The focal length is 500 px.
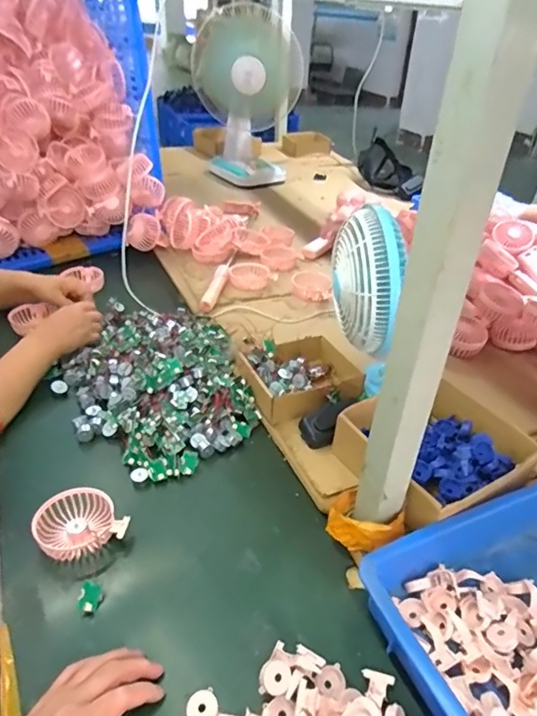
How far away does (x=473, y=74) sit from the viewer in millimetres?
334

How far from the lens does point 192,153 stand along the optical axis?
1866mm

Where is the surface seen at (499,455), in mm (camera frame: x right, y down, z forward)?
(303, 128, 638)

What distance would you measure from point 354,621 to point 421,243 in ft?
1.29

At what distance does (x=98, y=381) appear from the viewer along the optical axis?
82.7cm

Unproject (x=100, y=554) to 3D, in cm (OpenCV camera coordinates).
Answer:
(-19.6, 23.0, 59.2)

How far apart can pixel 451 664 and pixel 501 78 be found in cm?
50.3

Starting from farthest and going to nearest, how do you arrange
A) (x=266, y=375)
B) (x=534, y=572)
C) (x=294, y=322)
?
(x=294, y=322)
(x=266, y=375)
(x=534, y=572)

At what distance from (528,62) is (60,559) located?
2.106ft

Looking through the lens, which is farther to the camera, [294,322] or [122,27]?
[122,27]

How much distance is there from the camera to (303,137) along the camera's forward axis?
6.701 feet

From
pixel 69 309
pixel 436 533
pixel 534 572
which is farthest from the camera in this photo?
pixel 69 309

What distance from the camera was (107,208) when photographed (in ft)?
4.00

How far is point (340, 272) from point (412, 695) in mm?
504

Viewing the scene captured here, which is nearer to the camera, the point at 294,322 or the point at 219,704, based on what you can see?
the point at 219,704

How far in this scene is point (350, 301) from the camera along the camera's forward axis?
667mm

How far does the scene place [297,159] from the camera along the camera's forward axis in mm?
1946

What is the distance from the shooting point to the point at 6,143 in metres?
1.12

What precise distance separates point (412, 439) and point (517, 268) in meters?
0.70

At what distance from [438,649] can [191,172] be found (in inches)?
64.90

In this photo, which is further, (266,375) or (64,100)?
(64,100)

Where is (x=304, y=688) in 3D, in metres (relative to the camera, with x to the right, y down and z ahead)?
(0.032, 0.302, 0.445)

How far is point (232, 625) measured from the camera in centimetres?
52.8
